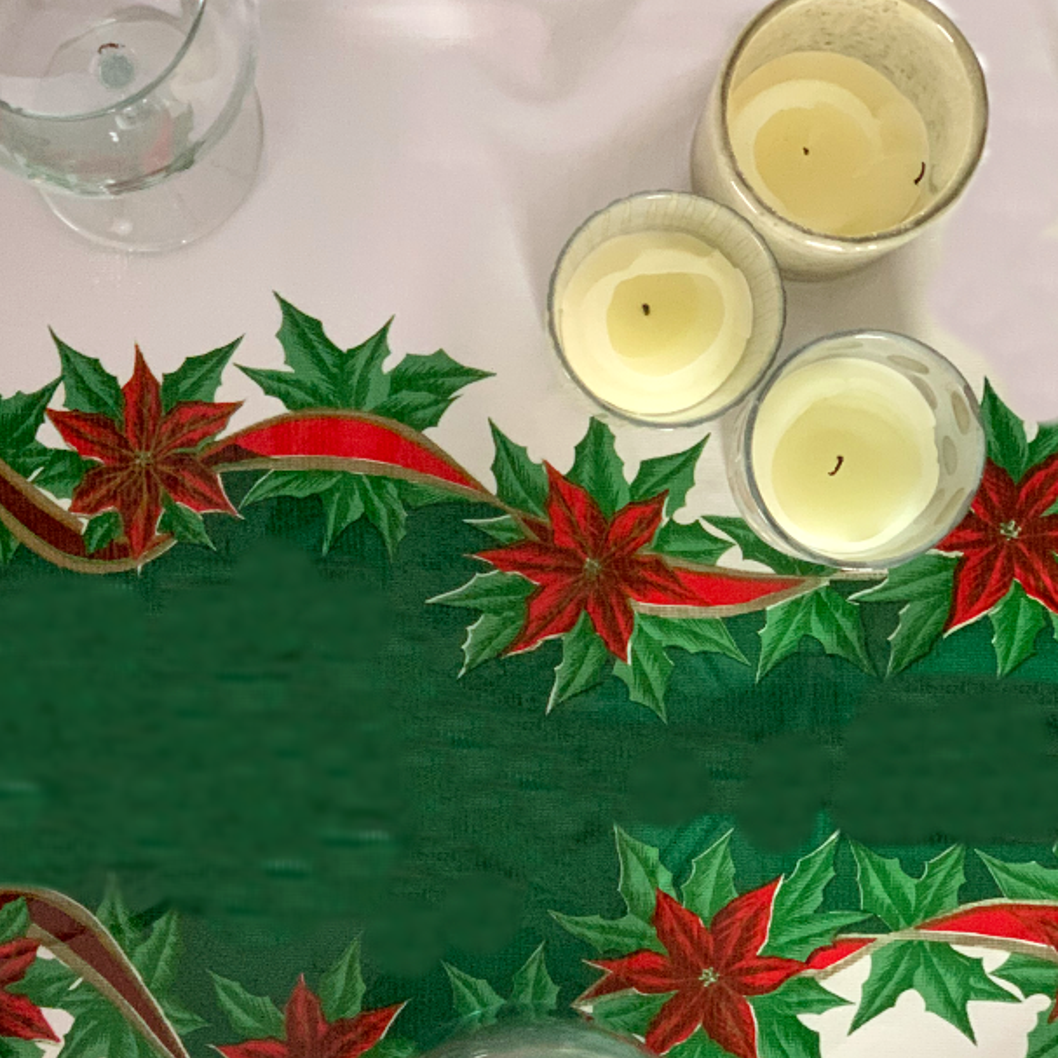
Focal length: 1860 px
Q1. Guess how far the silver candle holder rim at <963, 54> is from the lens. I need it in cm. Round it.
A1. 48 centimeters

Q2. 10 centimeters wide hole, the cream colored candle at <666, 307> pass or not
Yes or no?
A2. yes

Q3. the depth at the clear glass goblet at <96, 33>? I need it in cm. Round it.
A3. 50 centimeters

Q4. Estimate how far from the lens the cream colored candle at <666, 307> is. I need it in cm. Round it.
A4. 50 centimeters

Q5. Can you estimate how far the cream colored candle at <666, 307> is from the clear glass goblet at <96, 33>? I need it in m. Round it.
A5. 0.17 meters

